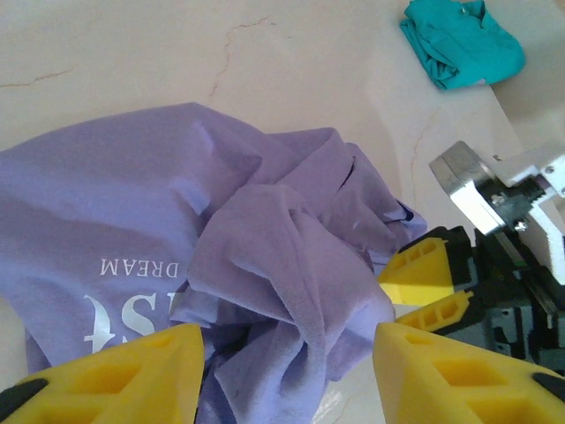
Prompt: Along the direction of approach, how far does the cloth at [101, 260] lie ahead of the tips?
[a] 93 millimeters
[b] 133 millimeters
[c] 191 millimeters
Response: a

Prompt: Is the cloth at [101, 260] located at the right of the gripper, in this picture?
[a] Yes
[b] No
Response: b

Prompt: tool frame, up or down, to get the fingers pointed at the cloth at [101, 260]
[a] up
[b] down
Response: b

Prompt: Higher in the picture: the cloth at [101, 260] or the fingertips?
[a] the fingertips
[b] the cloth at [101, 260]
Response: b

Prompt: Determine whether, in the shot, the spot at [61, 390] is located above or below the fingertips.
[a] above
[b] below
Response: b

